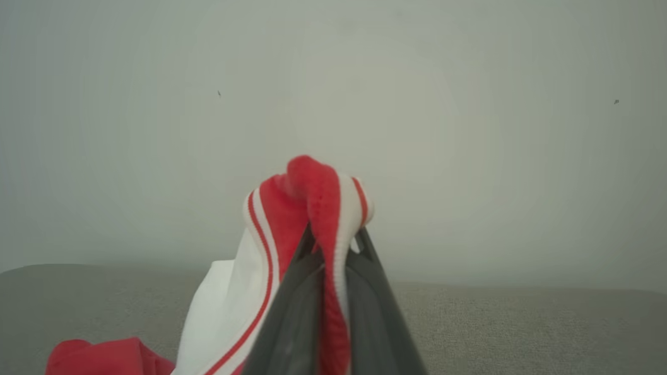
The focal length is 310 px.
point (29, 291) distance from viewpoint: 35.4 cm
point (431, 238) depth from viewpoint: 45.2 cm
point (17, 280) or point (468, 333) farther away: Point (17, 280)
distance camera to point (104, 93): 43.4 cm
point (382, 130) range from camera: 40.5 cm
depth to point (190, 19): 39.0 cm
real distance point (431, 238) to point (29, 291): 50.3 cm
